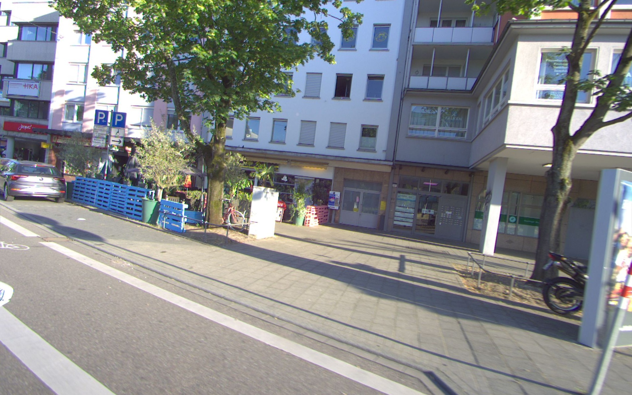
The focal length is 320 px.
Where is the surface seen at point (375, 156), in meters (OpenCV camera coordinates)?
(3.45, -2.89, 19.51)

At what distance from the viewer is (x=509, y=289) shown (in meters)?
7.48

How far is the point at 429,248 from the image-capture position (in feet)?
45.2

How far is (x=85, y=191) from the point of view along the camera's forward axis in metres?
13.3

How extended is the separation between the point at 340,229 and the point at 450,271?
28.0 ft

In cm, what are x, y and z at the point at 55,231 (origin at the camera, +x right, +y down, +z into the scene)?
(-639, 60, 791)

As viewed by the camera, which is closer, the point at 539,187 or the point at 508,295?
the point at 508,295

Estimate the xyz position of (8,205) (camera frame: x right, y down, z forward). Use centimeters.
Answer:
(-1037, -4, 1089)

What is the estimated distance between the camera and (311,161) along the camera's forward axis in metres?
20.4

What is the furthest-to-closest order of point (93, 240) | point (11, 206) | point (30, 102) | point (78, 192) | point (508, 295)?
1. point (30, 102)
2. point (78, 192)
3. point (11, 206)
4. point (93, 240)
5. point (508, 295)

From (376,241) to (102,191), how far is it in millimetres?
11083

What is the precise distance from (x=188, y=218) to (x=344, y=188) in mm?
11267

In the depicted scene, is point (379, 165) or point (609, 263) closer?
point (609, 263)

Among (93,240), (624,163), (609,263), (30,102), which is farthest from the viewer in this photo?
(30,102)

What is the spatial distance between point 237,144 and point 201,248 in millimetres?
15247

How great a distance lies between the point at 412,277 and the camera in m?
7.32

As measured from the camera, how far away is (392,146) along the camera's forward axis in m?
19.1

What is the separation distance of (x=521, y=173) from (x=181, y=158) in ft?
54.2

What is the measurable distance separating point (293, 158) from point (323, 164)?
2.07m

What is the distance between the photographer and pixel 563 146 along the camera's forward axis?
7.72 meters

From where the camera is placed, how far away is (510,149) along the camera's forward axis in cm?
1177

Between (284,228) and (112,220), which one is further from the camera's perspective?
(284,228)

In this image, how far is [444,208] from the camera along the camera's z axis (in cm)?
1852
